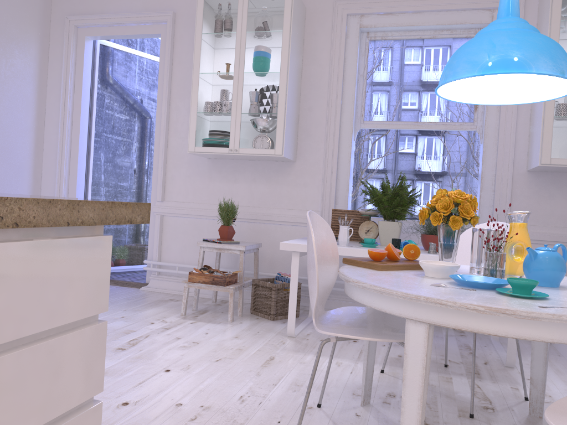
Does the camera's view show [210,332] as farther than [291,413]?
Yes

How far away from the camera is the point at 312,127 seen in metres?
4.15

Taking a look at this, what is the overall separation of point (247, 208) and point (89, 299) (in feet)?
11.2

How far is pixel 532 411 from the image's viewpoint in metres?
2.16

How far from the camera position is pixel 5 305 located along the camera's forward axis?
2.32ft

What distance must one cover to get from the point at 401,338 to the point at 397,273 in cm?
32

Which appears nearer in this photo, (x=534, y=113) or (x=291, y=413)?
(x=291, y=413)

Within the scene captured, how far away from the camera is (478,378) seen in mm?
2619

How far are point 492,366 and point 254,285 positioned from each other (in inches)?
69.3

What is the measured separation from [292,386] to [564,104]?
8.45ft

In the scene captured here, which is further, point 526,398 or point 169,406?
point 526,398

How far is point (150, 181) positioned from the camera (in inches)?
220

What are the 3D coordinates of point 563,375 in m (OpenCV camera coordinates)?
(1.58, 0.92, 2.77)

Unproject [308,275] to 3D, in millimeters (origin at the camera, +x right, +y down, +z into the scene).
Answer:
(90, 227, 1756)

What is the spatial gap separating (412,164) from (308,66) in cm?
348

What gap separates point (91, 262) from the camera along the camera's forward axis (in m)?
0.89

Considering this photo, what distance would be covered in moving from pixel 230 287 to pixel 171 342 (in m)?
0.69

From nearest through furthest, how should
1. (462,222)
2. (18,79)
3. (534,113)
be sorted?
(462,222), (534,113), (18,79)

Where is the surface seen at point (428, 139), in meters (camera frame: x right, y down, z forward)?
(2.10, -1.06, 7.10)

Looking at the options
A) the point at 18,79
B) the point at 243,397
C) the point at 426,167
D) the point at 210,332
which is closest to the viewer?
the point at 243,397

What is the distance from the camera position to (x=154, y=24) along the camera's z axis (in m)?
4.60

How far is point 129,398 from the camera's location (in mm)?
2079

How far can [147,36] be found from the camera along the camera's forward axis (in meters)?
4.71
